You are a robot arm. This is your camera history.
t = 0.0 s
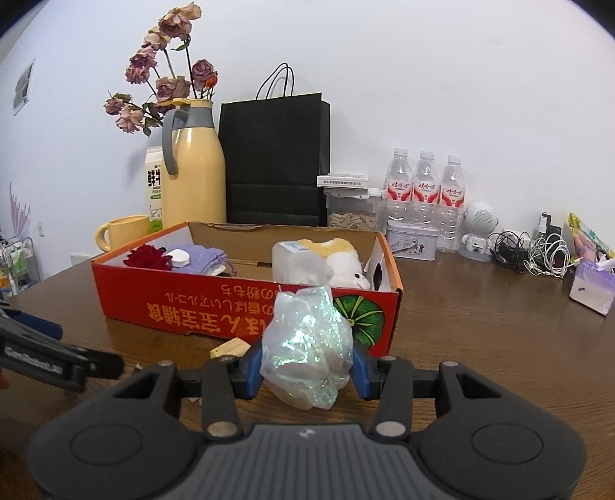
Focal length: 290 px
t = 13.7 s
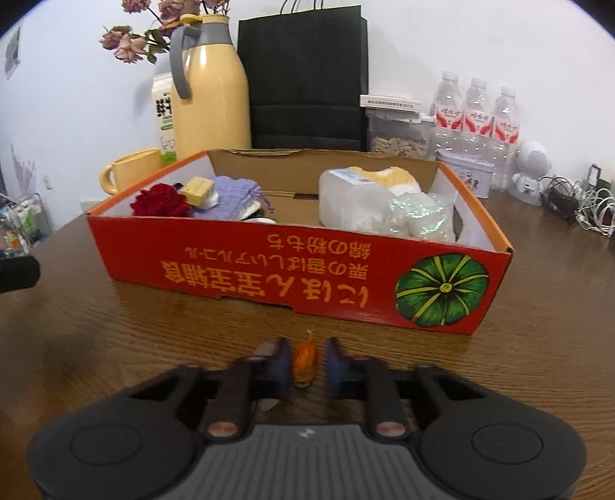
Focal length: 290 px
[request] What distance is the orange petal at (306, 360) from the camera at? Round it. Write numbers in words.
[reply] Fourteen centimetres.
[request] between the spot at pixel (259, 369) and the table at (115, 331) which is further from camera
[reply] The table at (115, 331).
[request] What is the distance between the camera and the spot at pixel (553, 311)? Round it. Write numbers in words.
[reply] Nineteen centimetres.
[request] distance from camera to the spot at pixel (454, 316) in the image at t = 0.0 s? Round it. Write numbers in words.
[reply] Thirty-two centimetres.
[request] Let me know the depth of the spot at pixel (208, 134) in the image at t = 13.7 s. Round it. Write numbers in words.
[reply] Forty centimetres.
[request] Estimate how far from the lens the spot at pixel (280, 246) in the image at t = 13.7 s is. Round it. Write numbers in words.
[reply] Sixteen centimetres.
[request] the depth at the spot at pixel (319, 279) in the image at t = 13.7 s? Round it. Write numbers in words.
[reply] Seventeen centimetres.
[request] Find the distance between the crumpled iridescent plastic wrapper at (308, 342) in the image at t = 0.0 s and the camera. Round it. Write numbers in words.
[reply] Twelve centimetres.
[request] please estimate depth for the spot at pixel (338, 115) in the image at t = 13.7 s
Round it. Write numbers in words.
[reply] Forty-four centimetres.
